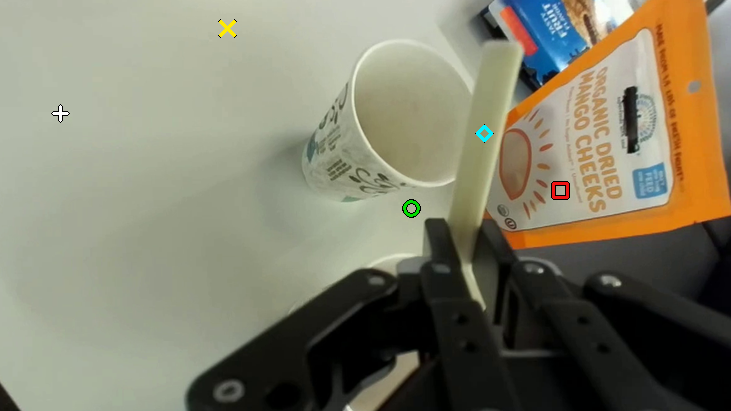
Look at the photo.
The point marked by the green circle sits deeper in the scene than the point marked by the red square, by six centimetres.
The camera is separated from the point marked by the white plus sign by twenty-eight centimetres.
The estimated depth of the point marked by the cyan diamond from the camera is fifteen centimetres.
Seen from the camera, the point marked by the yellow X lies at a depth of thirty-four centimetres.
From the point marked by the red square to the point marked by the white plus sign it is thirty-three centimetres.
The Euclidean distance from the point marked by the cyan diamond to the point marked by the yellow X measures twenty-six centimetres.
